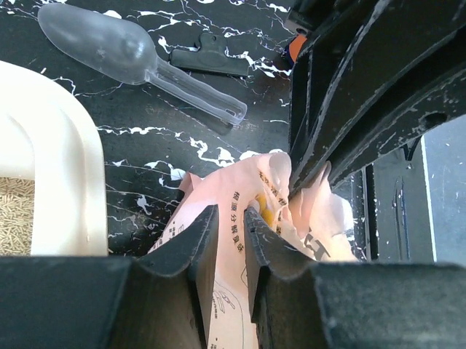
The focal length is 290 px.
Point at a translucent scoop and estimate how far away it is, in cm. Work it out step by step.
Pixel: (115, 46)
Opposite edges: (131, 84), (152, 41)
Apparent size = √((152 − 131)² + (84 − 41)²) = 48 px
True size ≈ 5.0 cm
Distance from the camera = focal length × true size / apparent size = 290 × 5.0 / 48 = 30.2 cm
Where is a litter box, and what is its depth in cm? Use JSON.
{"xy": [51, 145], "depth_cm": 17.5}
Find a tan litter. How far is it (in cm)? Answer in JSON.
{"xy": [17, 192], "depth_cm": 24.5}
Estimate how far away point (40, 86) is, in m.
0.19
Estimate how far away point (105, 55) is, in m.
0.28
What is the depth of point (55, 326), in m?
0.03
